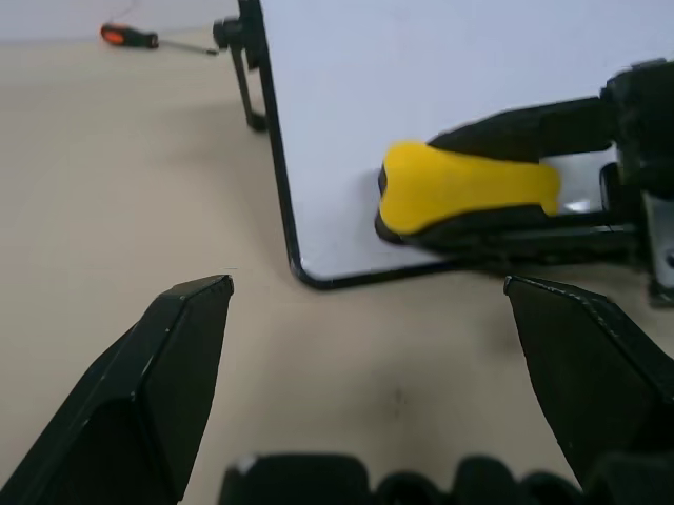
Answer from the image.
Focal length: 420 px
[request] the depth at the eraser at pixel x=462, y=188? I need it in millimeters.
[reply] 150 millimeters
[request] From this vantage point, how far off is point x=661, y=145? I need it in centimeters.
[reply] 11.3 centimeters
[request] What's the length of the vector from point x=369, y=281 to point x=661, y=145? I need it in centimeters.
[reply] 10.3 centimeters
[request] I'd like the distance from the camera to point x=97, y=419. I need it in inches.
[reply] 2.2 inches
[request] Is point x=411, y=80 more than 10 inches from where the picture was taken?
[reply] No
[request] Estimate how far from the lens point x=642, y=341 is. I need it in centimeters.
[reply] 6.7 centimeters
